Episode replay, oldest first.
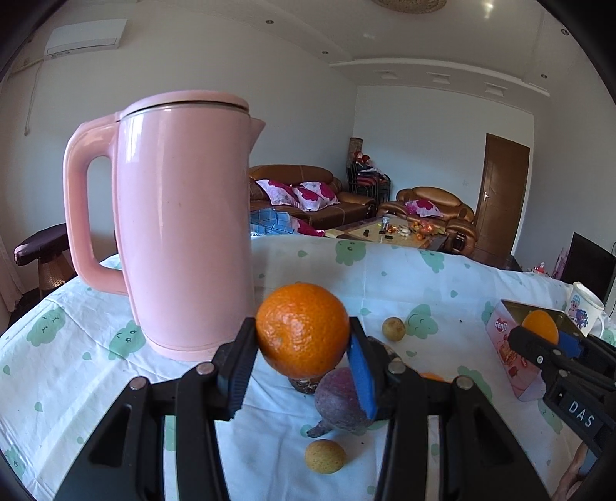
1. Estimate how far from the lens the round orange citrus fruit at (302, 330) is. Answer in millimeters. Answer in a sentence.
The camera is 96 millimetres from the round orange citrus fruit at (302, 330).
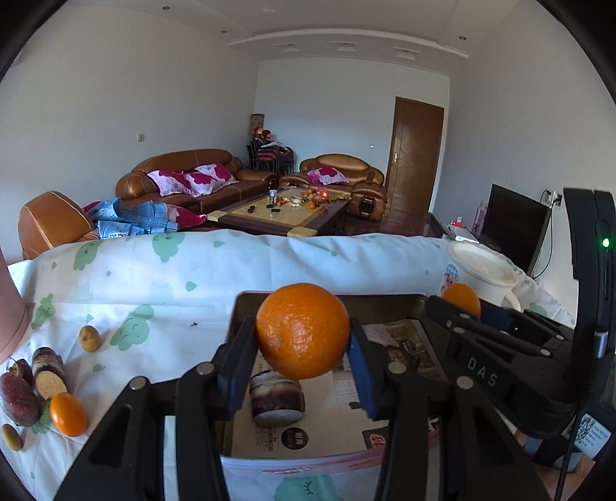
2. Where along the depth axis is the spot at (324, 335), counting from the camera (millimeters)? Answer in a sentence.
It's roughly 96 millimetres from the lens.
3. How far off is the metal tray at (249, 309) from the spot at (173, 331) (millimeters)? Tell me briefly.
Best guess: 87 millimetres.
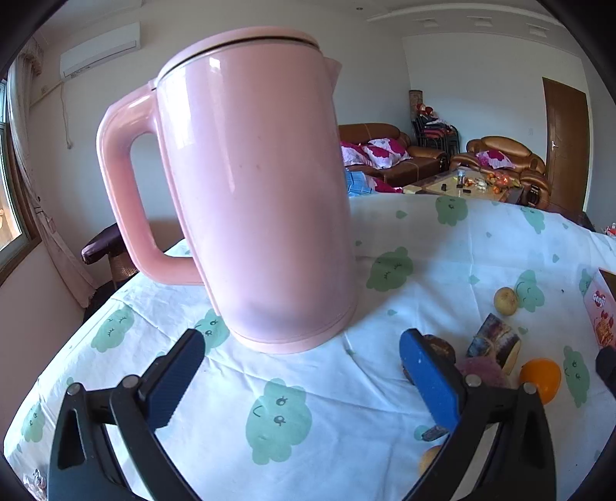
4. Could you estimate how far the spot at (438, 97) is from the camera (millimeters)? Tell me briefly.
Somewhere near 2871 millimetres.
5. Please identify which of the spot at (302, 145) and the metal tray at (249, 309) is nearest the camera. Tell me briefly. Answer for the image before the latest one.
The metal tray at (249, 309), it seems.
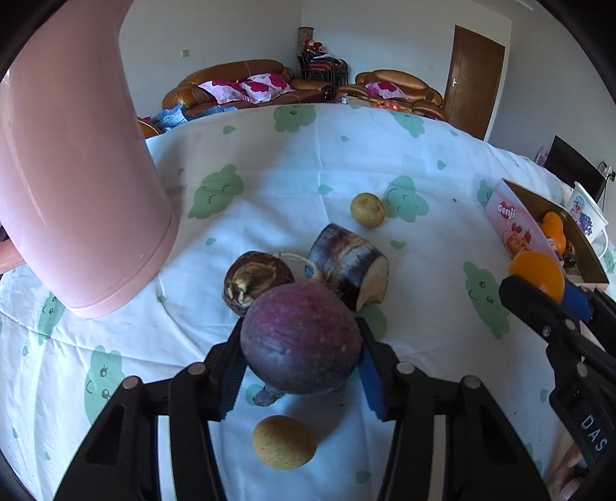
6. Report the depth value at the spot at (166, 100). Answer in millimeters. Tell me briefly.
Looks like 1638 millimetres.
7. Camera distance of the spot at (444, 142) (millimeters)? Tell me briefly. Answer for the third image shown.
Close to 2841 millimetres.
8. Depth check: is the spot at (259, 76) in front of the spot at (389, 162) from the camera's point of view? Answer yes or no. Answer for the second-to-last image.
yes
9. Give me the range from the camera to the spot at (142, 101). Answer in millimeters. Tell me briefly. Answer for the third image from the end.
Close to 1758 millimetres.
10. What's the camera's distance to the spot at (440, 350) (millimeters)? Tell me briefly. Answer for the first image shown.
Looks like 228 millimetres.
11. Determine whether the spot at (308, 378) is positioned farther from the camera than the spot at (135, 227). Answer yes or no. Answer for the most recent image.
no
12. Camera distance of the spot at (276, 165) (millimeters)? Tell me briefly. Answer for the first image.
Roughly 2779 millimetres from the viewpoint.
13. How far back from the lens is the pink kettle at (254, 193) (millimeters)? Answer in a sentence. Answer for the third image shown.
Its depth is about 126 millimetres.
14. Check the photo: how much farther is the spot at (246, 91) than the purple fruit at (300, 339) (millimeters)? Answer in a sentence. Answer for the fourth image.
That's about 1774 millimetres.
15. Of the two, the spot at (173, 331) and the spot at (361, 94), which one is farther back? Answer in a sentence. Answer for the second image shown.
The spot at (361, 94), it's more distant.
